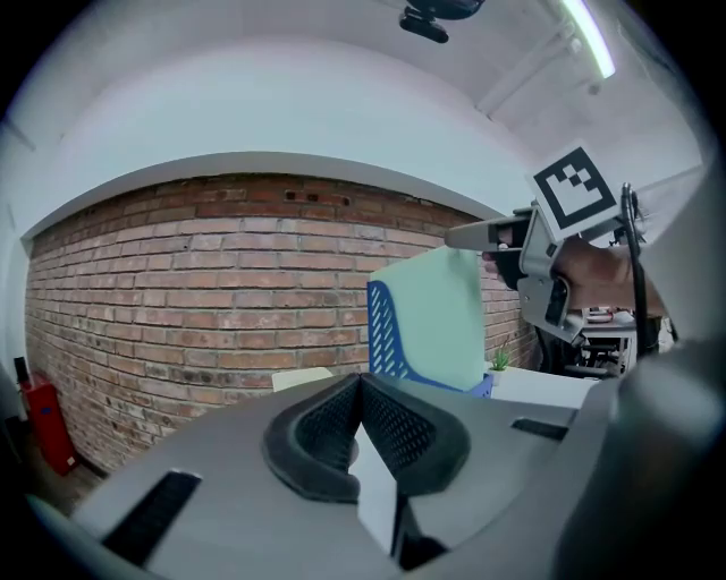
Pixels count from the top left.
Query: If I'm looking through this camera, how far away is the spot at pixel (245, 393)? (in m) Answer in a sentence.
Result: Along the camera's viewing axis, the spot at pixel (245, 393) is 0.395 m out.
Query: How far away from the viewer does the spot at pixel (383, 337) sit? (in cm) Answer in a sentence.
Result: From the viewpoint of this photo, the spot at pixel (383, 337) is 34.3 cm away.
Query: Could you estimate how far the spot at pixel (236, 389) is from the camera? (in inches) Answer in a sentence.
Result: The estimated depth of the spot at pixel (236, 389) from the camera is 15.3 in.
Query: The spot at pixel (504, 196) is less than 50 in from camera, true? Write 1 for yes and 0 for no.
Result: 1
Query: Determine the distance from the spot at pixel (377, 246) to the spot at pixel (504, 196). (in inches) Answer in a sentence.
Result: The 3D distance between the spot at pixel (377, 246) and the spot at pixel (504, 196) comes to 32.8 in.
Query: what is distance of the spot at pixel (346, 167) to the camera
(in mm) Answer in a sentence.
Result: Looking through the camera, the spot at pixel (346, 167) is about 456 mm away.
